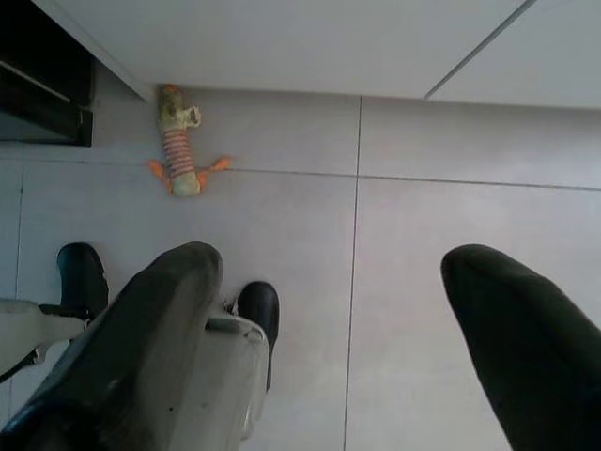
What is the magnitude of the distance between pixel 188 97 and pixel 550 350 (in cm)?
65.9

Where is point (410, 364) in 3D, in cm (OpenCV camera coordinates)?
(18.8, 24.6, 65.0)

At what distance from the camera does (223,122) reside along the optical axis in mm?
643

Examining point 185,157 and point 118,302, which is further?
point 185,157

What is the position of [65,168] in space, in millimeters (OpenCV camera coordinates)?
(-400, -89, 635)

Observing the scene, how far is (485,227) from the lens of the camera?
65.3 cm

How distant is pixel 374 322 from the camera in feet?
2.129

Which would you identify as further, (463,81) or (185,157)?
(185,157)

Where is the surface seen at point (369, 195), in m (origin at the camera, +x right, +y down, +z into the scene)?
(0.116, -0.044, 0.649)

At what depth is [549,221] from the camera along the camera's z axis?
656mm

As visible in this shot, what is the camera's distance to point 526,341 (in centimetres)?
6.8

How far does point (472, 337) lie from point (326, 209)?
0.563 metres

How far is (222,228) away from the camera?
0.644m

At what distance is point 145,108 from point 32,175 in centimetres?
22.1

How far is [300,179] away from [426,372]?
39.7 centimetres

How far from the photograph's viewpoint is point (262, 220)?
0.648 metres

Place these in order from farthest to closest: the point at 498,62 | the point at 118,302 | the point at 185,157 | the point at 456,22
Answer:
the point at 185,157
the point at 498,62
the point at 456,22
the point at 118,302

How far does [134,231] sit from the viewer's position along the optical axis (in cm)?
63.9

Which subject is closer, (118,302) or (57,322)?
(118,302)

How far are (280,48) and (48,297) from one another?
56.4 centimetres

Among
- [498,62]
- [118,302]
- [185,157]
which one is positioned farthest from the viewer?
[185,157]

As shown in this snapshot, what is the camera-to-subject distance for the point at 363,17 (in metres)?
0.338

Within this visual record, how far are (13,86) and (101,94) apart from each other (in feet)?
0.633
